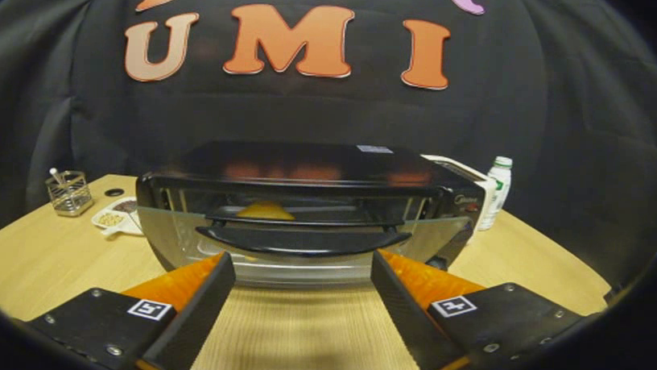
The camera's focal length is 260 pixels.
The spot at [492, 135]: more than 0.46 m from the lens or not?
yes
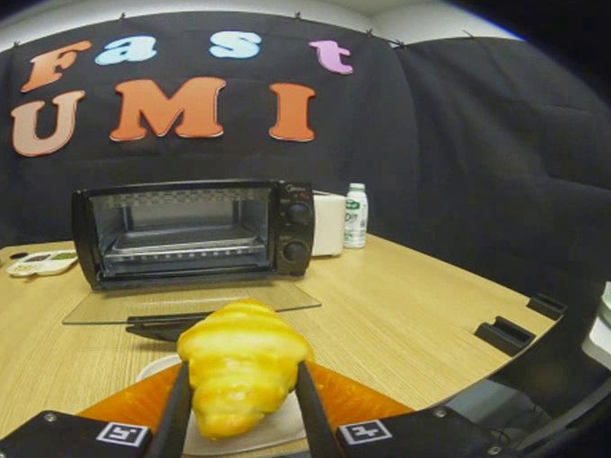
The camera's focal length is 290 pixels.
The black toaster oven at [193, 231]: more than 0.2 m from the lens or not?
yes
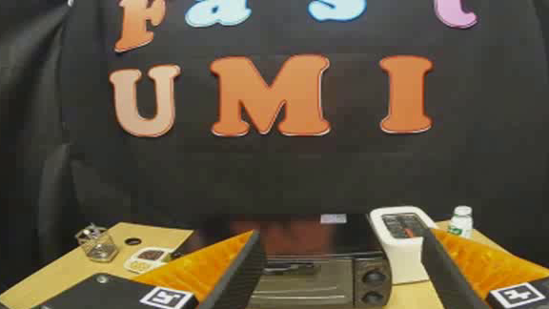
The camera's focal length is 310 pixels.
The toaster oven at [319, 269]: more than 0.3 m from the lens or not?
yes
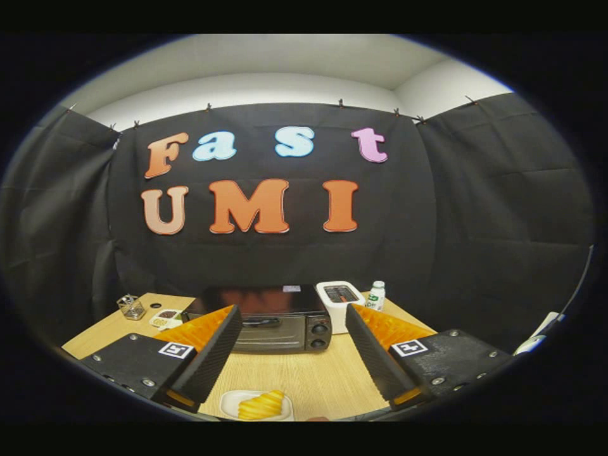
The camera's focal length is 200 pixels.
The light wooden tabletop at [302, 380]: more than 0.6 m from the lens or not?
no
